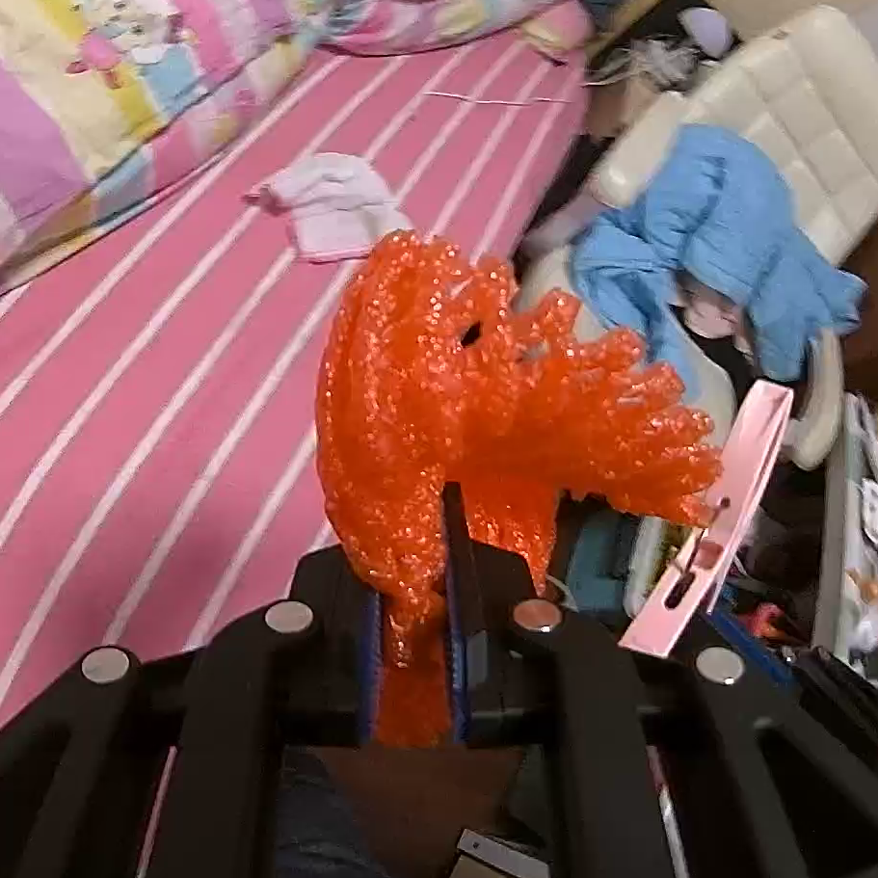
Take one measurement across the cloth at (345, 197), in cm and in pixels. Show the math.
True size ≈ 11.5 cm
Edge pixels: (292, 232), (379, 176)
Apparent size = √((379 - 292)² + (232 - 176)²) = 103 px
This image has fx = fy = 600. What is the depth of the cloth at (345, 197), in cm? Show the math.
Distance from the camera = focal length × true size / apparent size = 600 × 11.5 / 103 = 67.0 cm
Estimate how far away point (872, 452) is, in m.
0.799
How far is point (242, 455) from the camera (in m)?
0.541
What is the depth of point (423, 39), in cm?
83.9
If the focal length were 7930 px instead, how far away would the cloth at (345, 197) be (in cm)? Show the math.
Distance from the camera = focal length × true size / apparent size = 7930 × 11.5 / 103 = 885.4 cm
